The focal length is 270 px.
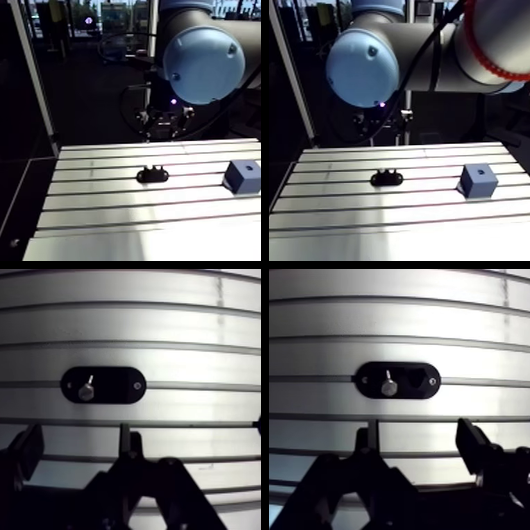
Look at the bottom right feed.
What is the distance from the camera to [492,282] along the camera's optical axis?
1.050 ft

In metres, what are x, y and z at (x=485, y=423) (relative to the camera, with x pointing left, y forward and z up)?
(-0.118, 0.353, -0.033)

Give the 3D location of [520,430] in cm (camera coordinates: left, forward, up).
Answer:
(-17.8, 36.3, -4.5)

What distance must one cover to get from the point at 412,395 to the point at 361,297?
0.14 metres

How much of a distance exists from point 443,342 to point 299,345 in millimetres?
181

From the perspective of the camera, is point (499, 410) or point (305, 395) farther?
point (499, 410)

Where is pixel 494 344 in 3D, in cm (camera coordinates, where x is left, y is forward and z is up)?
(-13.1, 34.1, 7.3)

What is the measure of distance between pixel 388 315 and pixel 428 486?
23.5 centimetres

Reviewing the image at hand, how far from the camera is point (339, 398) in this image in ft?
1.07

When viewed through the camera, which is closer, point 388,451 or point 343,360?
point 343,360

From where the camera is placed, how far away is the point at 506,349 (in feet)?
1.13

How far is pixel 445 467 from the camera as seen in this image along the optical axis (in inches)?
14.15

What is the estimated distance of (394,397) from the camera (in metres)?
0.32

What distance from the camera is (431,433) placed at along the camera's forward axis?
1.142 ft

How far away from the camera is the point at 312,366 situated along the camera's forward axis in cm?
31.7

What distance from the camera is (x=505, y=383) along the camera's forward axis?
1.158 feet

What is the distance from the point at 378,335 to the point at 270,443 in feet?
0.67

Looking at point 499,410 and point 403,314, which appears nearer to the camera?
point 403,314

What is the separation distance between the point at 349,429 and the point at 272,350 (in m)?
0.14

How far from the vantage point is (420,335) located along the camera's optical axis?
12.72 inches
